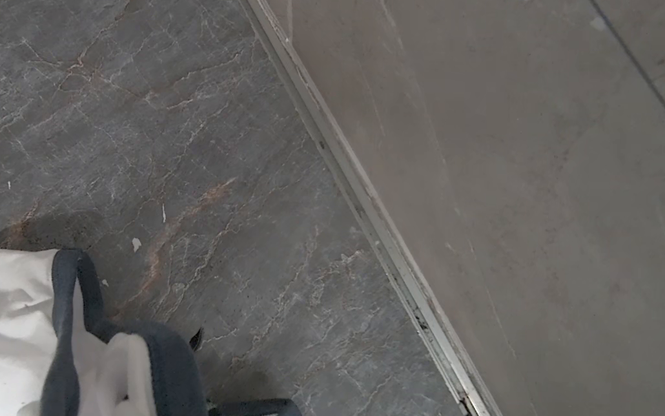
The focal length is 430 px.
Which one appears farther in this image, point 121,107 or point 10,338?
point 121,107

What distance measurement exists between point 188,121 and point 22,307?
202mm

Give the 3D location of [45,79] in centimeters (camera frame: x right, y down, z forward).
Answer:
(-24.5, -10.7, 33.1)

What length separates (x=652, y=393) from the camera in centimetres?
34.4

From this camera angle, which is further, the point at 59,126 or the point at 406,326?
the point at 406,326

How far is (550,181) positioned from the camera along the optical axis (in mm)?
344

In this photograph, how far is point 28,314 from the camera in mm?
241

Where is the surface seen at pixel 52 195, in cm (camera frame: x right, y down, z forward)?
(-22.2, -1.2, 30.4)

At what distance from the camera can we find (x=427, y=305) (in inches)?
18.31

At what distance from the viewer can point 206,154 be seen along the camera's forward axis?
369 mm

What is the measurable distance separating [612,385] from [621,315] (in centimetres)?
5.6

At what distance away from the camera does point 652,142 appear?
296 millimetres

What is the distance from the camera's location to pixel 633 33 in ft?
0.936

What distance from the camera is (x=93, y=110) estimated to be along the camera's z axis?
340mm

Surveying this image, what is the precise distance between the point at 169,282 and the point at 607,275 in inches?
11.41

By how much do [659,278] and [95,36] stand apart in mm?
432

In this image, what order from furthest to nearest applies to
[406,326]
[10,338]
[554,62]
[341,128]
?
[341,128], [406,326], [554,62], [10,338]

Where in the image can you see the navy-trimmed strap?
(128, 402)
